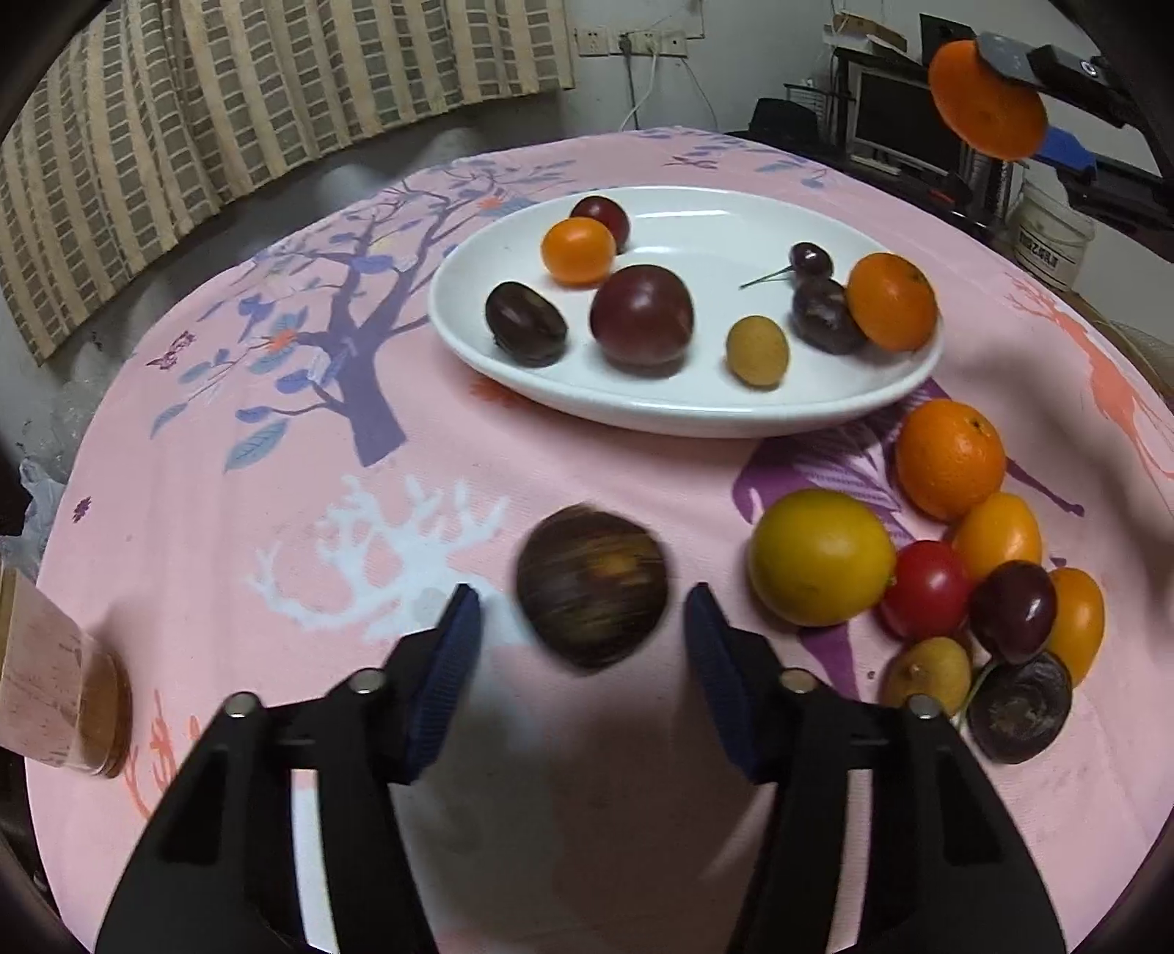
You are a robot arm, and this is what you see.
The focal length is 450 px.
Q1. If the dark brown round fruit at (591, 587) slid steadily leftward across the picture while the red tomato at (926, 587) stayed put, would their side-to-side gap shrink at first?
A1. no

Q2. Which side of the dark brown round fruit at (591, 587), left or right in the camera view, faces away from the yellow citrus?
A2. left

